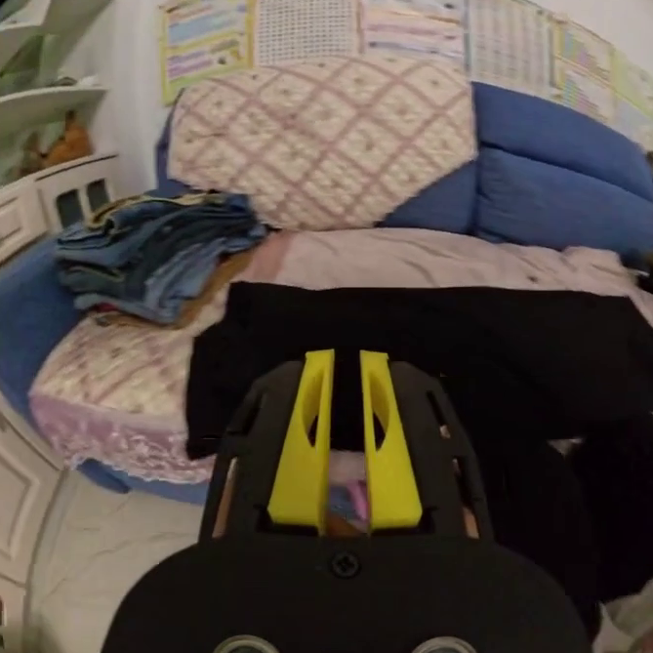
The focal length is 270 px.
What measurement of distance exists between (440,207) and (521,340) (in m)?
0.775

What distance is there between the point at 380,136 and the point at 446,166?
29.5 cm

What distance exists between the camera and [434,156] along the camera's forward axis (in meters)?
0.959

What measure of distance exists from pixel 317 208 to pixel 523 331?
0.887 metres

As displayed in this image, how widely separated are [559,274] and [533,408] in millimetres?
801

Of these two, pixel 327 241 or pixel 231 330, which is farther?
pixel 327 241

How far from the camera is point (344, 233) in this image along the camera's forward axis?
1086 millimetres

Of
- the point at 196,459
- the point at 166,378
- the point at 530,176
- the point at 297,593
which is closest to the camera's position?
the point at 297,593

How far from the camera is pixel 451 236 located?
3.569 ft

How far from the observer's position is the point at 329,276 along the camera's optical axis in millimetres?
823

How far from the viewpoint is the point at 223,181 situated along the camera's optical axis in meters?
1.061

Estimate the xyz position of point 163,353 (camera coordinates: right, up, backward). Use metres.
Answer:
(-0.394, -0.057, -0.601)

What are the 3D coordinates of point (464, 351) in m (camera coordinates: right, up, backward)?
(0.271, -0.046, -0.498)

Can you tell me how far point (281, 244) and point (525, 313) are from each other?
34.03 inches

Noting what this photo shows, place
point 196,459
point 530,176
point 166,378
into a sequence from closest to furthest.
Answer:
1. point 196,459
2. point 166,378
3. point 530,176

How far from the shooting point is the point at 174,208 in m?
0.679

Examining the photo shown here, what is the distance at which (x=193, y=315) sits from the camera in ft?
2.376

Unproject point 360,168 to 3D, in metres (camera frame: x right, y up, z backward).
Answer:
(0.123, 0.631, -0.998)

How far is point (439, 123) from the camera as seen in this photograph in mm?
917

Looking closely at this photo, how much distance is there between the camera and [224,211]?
856 mm

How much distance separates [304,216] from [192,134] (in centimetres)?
69.3

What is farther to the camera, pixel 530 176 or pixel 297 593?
pixel 530 176
